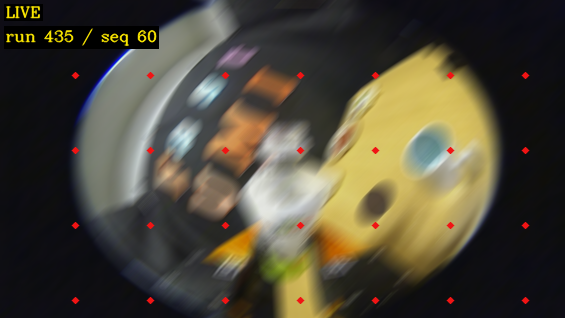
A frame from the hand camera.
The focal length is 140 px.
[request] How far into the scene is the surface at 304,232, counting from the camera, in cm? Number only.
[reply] 9.4
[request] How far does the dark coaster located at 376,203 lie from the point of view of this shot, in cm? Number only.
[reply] 29.7
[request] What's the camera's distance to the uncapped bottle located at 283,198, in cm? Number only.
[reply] 8.2
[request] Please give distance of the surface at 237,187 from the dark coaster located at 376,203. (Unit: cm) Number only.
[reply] 69.9
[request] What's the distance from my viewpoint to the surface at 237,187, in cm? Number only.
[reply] 78.6
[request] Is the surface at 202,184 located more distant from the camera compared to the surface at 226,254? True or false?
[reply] True.
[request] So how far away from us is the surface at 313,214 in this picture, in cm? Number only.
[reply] 8.8
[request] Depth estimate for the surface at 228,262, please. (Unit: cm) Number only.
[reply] 6.8
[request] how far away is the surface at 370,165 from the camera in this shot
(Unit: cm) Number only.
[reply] 38.7
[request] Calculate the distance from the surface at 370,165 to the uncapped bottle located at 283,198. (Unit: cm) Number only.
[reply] 40.0
